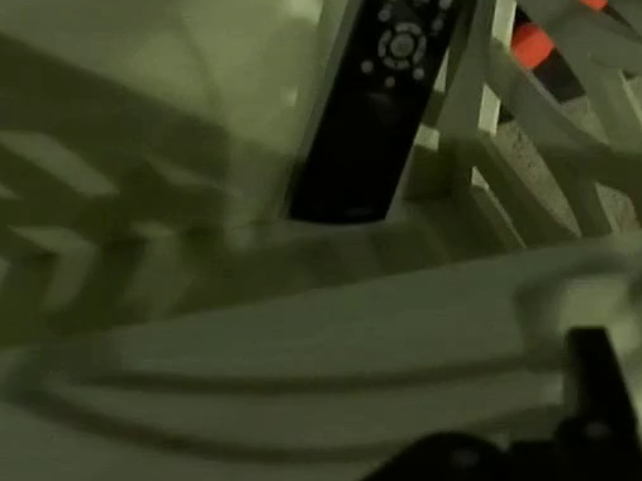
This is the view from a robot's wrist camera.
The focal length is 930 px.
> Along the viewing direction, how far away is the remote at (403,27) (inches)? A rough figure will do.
Looks like 19 inches.
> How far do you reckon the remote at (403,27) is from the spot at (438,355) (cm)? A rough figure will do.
Somewhere around 31 centimeters.
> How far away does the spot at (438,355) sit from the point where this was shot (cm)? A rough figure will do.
21 centimeters from the camera.
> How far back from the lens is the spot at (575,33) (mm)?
I'd say 412 millimeters.
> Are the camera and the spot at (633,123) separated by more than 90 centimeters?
no
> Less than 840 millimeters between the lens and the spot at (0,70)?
yes
